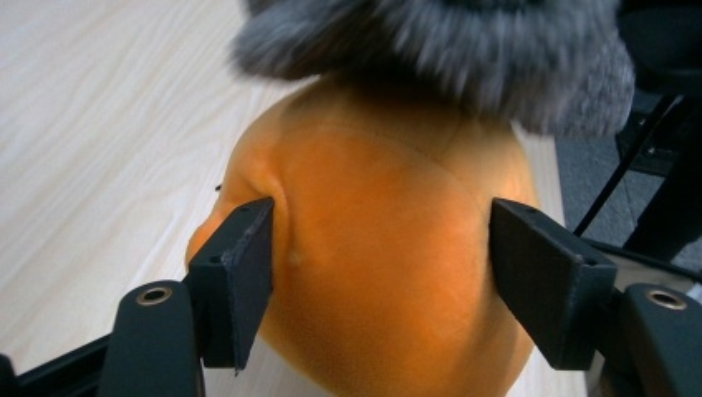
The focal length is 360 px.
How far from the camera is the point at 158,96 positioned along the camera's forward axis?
0.279m

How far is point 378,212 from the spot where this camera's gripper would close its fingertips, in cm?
2.8

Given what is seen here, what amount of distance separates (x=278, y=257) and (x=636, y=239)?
0.520 meters

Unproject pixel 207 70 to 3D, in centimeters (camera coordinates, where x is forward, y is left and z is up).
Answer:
(30.1, 12.0, 10.8)

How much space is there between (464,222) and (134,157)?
0.234m

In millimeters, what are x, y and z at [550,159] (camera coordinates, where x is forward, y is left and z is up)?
(250, -139, 27)

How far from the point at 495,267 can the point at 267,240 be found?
0.188 ft

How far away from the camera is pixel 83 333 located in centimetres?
17.3

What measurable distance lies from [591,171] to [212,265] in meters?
1.324

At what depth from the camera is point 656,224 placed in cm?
41.8

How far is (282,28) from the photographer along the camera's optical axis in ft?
0.282

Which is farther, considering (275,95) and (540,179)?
(275,95)

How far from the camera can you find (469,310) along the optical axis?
8.3 centimetres

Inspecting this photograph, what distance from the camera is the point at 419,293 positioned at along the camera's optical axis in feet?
0.269

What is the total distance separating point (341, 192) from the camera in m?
0.088

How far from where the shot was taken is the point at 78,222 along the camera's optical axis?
21.0cm

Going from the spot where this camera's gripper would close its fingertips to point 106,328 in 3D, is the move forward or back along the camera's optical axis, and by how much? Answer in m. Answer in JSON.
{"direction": "forward", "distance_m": 0.061}

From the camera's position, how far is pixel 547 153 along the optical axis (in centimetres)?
25.3

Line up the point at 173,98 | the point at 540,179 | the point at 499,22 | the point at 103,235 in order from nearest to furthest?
the point at 499,22 < the point at 103,235 < the point at 540,179 < the point at 173,98

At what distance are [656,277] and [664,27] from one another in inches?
8.31

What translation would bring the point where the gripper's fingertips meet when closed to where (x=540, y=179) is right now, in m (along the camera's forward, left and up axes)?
(0.125, -0.117, 0.020)

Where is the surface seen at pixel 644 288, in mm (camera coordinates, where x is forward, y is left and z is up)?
(64, -53, -16)

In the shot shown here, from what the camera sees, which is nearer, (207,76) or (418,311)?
(418,311)

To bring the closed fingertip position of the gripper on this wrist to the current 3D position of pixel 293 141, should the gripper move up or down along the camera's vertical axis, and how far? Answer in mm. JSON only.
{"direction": "up", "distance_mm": 22}

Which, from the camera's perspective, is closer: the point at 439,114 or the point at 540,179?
the point at 439,114

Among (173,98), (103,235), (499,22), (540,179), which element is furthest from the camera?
(173,98)

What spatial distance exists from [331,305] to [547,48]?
7.7 centimetres
